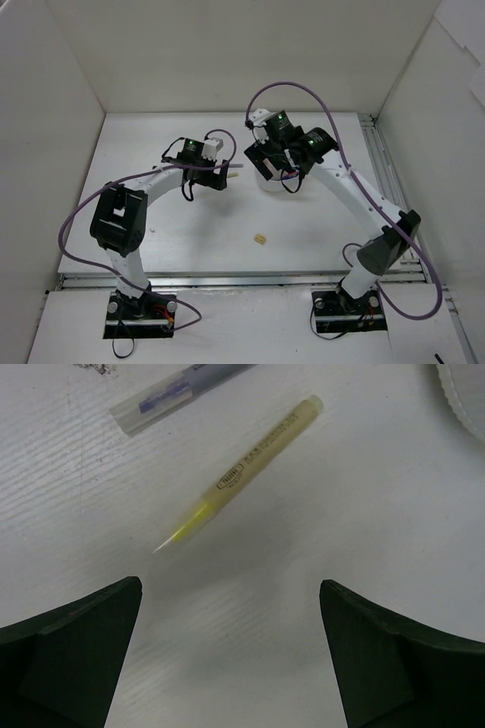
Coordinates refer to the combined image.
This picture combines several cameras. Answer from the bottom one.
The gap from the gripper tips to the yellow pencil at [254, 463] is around 2.6 in.
